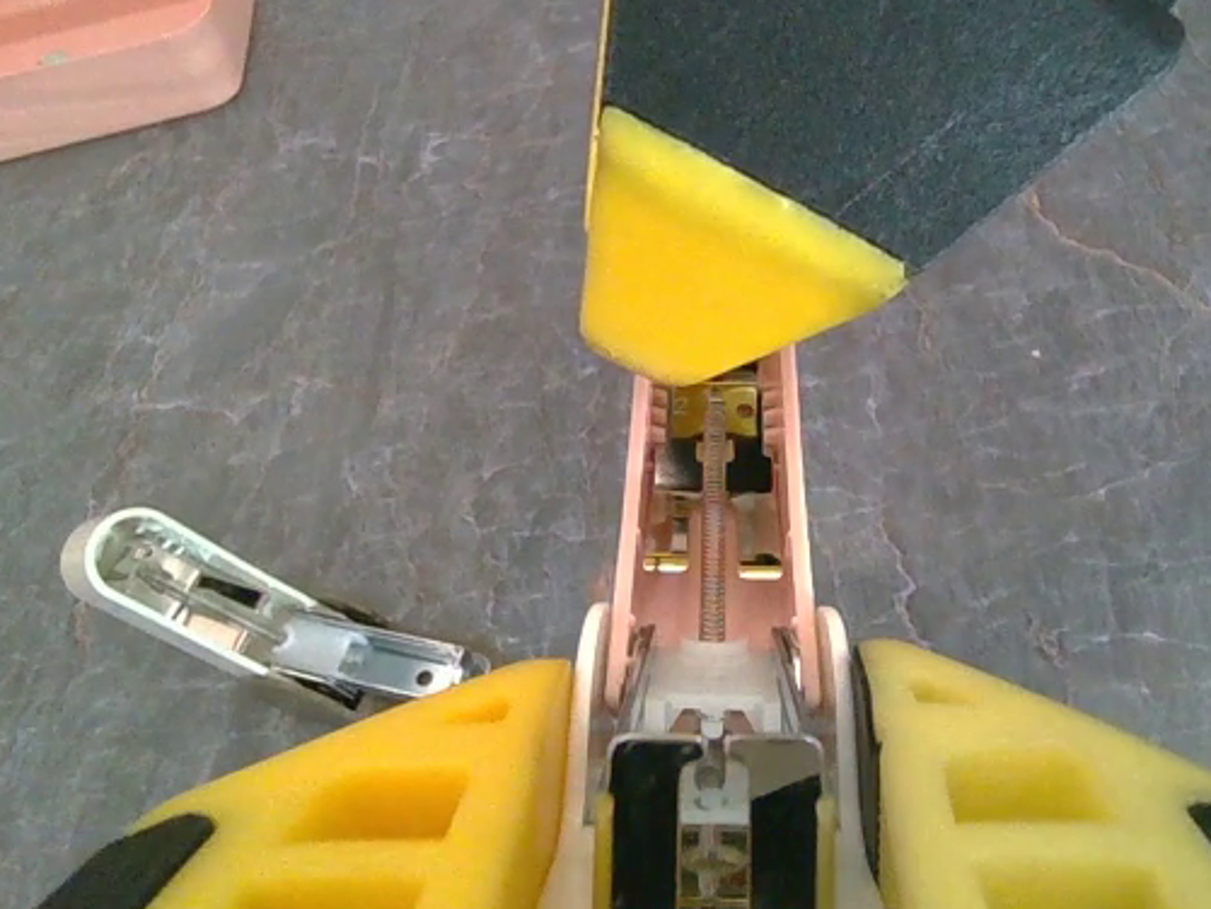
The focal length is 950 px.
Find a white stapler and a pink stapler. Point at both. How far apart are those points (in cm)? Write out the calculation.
White stapler: pixel (242, 612), depth ≈ 24.3 cm
Pink stapler: pixel (719, 494), depth ≈ 11.4 cm
Difference in the image plane ≈ 13.1 cm
Depth difference = 24.3 − 11.4 = 12.9 cm
Distance = √(difference in the image plane² + depth difference²) = √(13.1² + 12.9²) = 18.4 cm
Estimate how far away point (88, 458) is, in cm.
32.7
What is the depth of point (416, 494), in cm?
30.1
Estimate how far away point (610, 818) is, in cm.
7.5
